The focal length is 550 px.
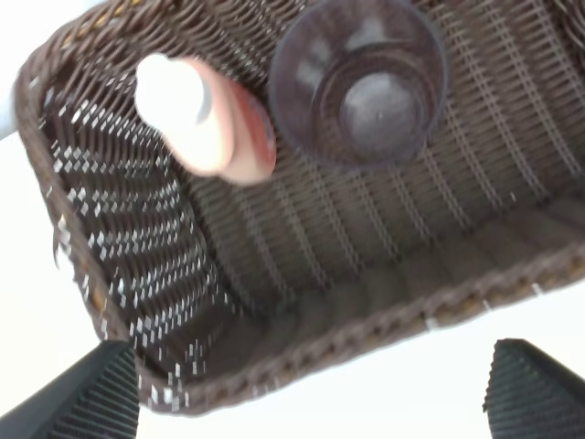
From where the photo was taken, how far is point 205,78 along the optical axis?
23.4 cm

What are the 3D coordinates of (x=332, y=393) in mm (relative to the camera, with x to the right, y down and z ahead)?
(20, 102, 333)

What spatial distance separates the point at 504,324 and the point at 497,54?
0.485 ft

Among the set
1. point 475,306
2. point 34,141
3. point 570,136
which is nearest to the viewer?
point 475,306

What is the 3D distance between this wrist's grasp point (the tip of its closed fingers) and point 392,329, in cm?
10.6

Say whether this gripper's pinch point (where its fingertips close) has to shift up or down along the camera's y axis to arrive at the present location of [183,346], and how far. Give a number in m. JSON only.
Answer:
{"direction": "down", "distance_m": 0.031}

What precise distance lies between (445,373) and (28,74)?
0.271m

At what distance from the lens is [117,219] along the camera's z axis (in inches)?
11.24

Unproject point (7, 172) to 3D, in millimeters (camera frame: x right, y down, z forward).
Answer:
(-192, -33, 370)

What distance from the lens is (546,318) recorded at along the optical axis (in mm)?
308

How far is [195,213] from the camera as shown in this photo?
34.2cm

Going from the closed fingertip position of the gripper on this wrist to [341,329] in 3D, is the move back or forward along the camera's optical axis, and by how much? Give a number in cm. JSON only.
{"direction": "forward", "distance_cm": 11.0}

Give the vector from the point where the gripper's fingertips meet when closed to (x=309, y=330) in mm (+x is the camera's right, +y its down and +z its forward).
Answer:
(2, 20, 134)

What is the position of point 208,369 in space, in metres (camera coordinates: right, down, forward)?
(-0.043, 0.071, 0.269)

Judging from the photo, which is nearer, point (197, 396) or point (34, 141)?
point (197, 396)

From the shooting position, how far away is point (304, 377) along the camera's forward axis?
23.2 cm

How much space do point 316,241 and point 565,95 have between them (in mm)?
154

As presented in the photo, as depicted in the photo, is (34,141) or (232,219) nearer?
(34,141)

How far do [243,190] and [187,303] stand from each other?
7.7cm

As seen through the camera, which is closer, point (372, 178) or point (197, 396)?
point (197, 396)

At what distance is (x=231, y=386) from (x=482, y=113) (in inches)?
7.60

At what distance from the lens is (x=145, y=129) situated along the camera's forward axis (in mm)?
334

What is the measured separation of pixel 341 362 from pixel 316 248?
0.351 feet

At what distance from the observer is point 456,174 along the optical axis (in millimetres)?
306

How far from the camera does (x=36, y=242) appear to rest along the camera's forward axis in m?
0.367

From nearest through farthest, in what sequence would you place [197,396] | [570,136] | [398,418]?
1. [197,396]
2. [570,136]
3. [398,418]

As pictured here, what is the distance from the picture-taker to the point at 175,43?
28.4 centimetres
